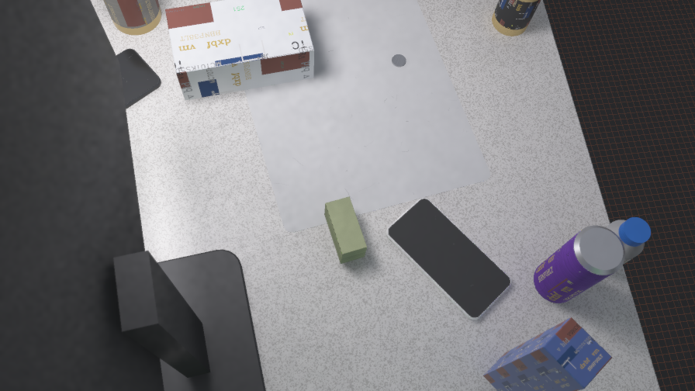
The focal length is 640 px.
- Estimate, in the real 3D scene, the distance from pixel <629, 206> to pixel <556, 268>. No need to be exact.
- A straight line from pixel <629, 206> to pixel <556, 268> would be 116 centimetres long.
- distance camera the phone at <448, 258>
No need to be exact.
- The distance from the camera to the phone at <448, 258> comes out to 77 centimetres.
- How far does the box at <239, 45> lie from the point of view of this shot? No need to be exact.
- Relative to the camera, the box at <239, 45> sits at a depth of 80 centimetres.
- how far is the coin at <399, 60> from pixel <265, 224> in real life
No need to be exact.
- The distance from pixel <265, 224> to the coin at <399, 60> is 30 centimetres.
